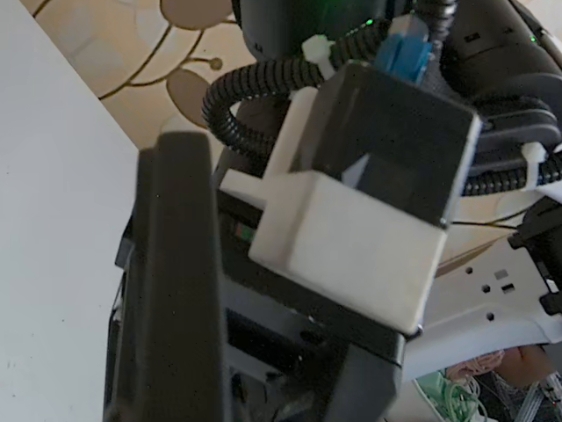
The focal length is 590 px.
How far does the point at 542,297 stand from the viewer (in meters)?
0.46

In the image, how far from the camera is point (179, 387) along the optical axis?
6.8 centimetres

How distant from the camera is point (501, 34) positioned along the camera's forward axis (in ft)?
0.85

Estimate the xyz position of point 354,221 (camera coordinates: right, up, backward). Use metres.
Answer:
(0.014, -0.001, -0.127)

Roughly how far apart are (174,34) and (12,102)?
24.0 cm

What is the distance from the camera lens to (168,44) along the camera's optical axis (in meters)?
0.71

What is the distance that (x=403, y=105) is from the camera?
12.5 cm

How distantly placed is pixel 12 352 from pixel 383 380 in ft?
1.15

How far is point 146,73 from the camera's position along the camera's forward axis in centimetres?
73.2

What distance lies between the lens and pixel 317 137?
0.13 meters

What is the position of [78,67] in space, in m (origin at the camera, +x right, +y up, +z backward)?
(-0.268, 0.176, -0.725)

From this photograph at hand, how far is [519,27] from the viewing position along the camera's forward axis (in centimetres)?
26.6

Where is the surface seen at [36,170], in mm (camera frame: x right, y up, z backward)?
(-234, 35, -531)

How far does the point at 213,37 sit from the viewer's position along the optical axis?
70.7cm
